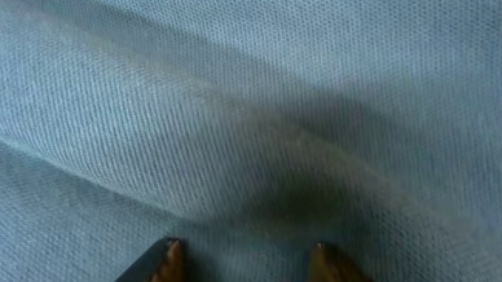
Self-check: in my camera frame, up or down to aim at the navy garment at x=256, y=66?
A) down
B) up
B)
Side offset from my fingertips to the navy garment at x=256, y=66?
right 0.003 m
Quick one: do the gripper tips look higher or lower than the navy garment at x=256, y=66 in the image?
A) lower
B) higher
A)
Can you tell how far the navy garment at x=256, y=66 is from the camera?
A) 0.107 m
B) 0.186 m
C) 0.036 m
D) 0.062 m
A)
